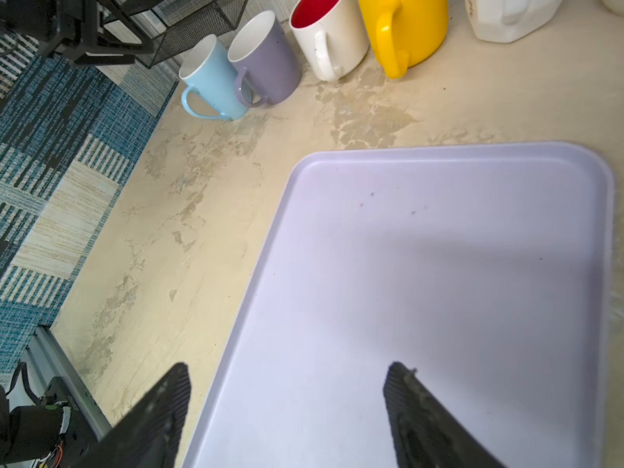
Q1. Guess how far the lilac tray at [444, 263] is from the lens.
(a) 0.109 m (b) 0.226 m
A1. b

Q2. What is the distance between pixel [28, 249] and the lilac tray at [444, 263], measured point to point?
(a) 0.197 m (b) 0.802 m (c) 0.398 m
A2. b

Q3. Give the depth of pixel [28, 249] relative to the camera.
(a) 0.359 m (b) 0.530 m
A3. b

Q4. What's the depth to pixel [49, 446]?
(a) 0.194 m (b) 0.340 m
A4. b

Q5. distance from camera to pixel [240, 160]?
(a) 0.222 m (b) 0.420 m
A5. b

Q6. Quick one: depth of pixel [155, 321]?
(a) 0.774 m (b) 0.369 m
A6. b

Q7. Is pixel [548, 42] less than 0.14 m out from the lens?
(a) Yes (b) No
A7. b

